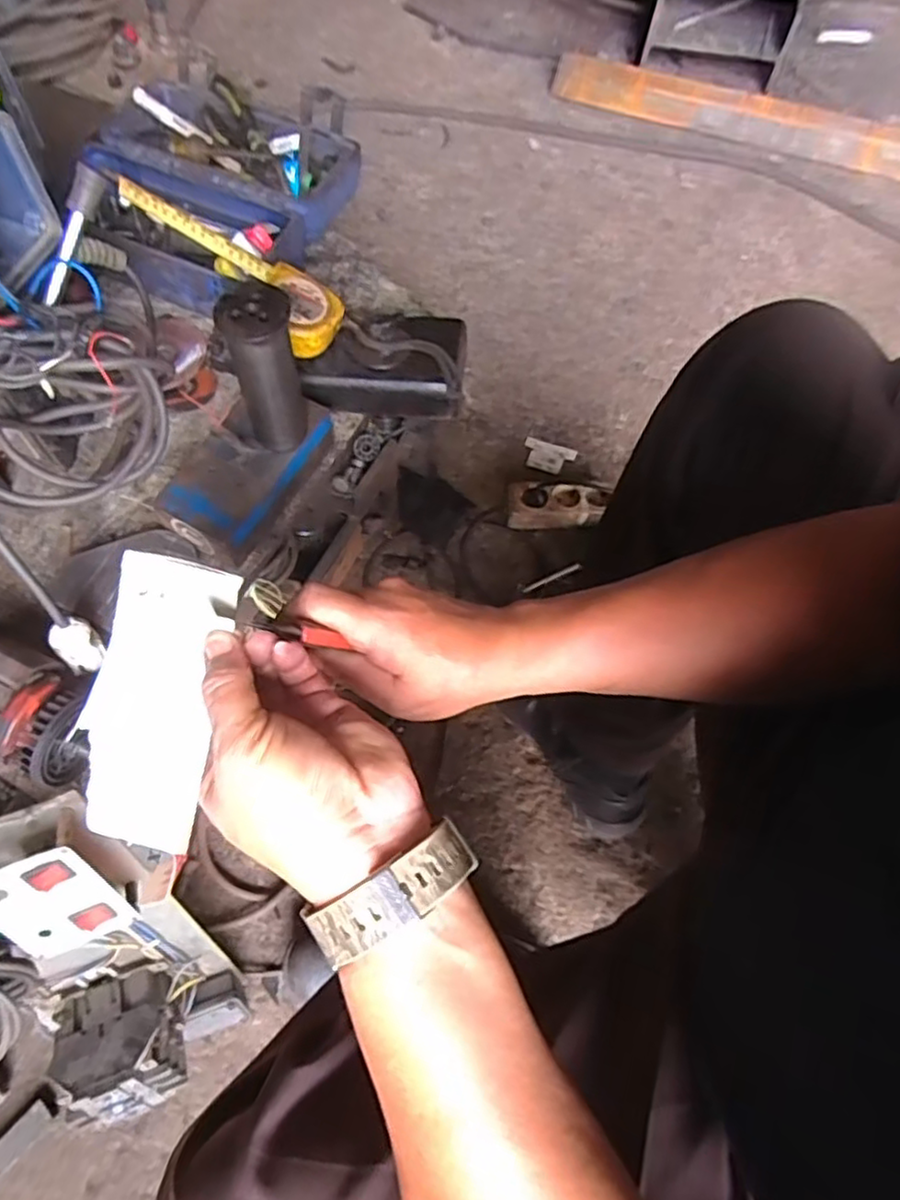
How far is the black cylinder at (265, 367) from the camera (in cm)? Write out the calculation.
Edge pixels: (246, 281), (275, 452)
True size: about 13.8 cm
Size in the image = sqrt((275 - 246)^2 + (452 - 281)^2) = 173 px
Focal length: about 670 px
Distance from the camera = focal length * true size / size in the image = 670 * 13.8 / 173 = 53.4 cm
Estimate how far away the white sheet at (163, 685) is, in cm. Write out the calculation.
Edge pixels: (182, 559), (122, 843)
True size: about 13.8 cm
Size in the image = sqrt((182 - 122)^2 + (843 - 559)^2) = 290 px
Distance from the camera = focal length * true size / size in the image = 670 * 13.8 / 290 = 31.9 cm
